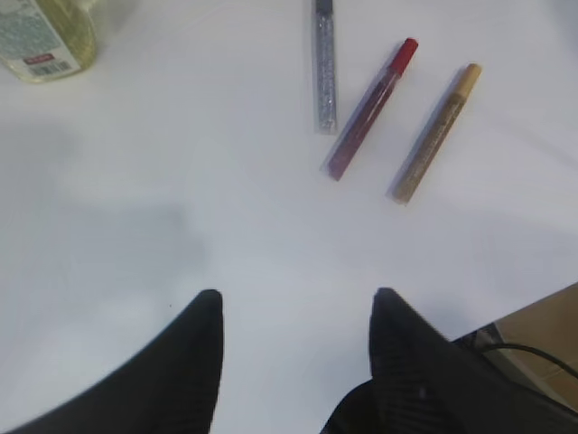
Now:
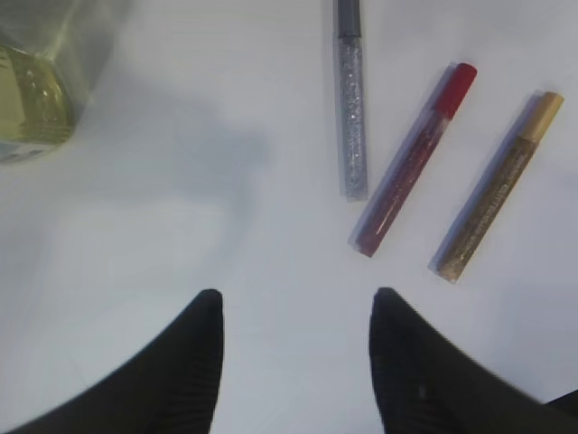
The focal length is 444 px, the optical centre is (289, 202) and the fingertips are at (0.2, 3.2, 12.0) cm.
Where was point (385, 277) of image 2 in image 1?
[349, 199]
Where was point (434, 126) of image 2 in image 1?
[388, 80]
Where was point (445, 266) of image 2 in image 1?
[399, 189]
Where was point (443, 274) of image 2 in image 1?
[397, 199]
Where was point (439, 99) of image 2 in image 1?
[392, 62]
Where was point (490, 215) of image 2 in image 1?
[434, 148]
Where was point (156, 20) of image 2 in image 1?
out of view
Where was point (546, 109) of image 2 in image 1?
[470, 74]
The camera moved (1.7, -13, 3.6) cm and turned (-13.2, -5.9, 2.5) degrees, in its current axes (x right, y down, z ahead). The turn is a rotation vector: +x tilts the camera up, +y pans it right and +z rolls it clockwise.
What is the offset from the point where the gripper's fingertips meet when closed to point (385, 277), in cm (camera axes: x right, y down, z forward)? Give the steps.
In image 1: (349, 199)
Lens distortion: small
Without the rotation = (349, 199) rotated by (13.2, 5.9, -2.5) degrees = (397, 90)
Shift in y = 90 - 277 = -187 px
Pixels from centre = 90 - 202 = -112 px
Depth = (focal length · move down - pixels from centre · move ahead) / shift = (444 · (-13) - (-112) · 3.6) / (-187) = (-5772 - (-403.2)) / (-187) = -5368.8 / (-187) = 28.7 cm
Right of the camera = (x - centre x) · depth / focal length = (385 - 289) · 28.7 / 444 = 6.2 cm
Down from the camera = (y - centre y) · depth / focal length = (277 - 202) · 28.7 / 444 = 4.8 cm
Offset = (right, down, depth) - fingertips = (6.2, 4.8, 28.7) - (0.2, 3.2, 12.0) = (6.0, 1.6, 16.7) cm
Between the fingers? no
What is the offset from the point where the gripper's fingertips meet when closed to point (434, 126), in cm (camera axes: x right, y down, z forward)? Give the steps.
In image 1: (388, 80)
Lens distortion: small
Without the rotation = (388, 80) rotated by (13.2, 5.9, -2.5) degrees = (442, -52)
Shift in y = -52 - 126 = -178 px
Pixels from centre = -52 - 202 = -254 px
Depth = (focal length · move down - pixels from centre · move ahead) / shift = (444 · (-13) - (-254) · 3.6) / (-178) = (-5772 - (-914.4)) / (-178) = -4857.6 / (-178) = 27.3 cm
Right of the camera = (x - centre x) · depth / focal length = (434 - 289) · 27.3 / 444 = 8.9 cm
Down from the camera = (y - centre y) · depth / focal length = (126 - 202) · 27.3 / 444 = -4.7 cm
Offset = (right, down, depth) - fingertips = (8.9, -4.7, 27.3) - (0.2, 3.2, 12.0) = (8.7, -7.9, 15.3) cm
Between the fingers? no
